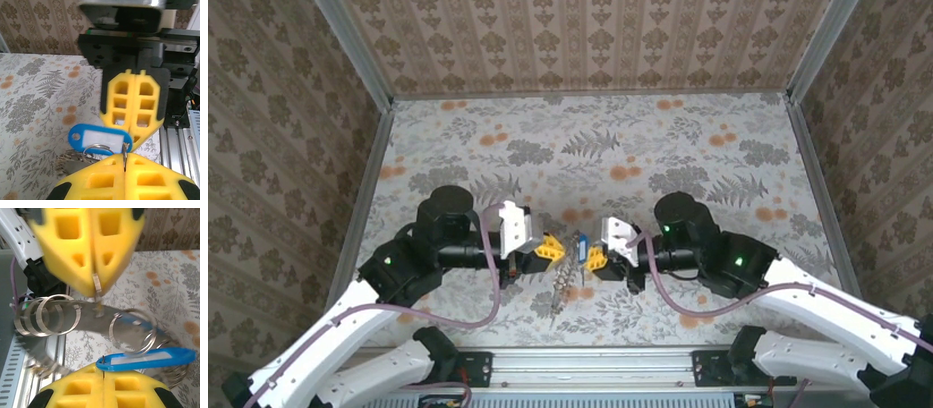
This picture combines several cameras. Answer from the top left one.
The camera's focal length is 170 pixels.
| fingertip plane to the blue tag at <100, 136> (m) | 0.031 |
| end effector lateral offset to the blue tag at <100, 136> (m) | left 0.017 |
